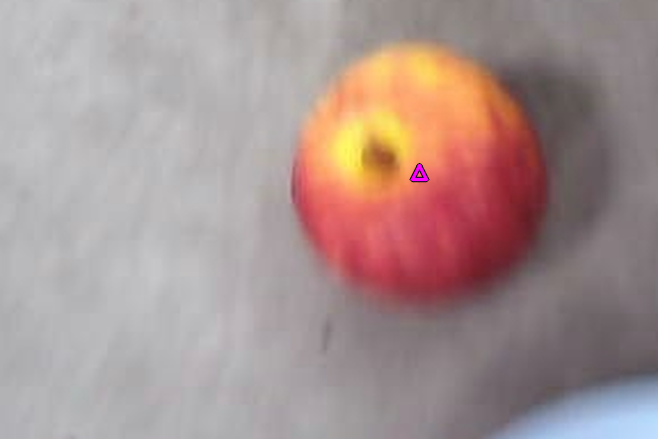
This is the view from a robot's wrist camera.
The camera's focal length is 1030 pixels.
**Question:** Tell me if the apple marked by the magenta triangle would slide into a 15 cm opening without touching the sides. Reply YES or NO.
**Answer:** YES

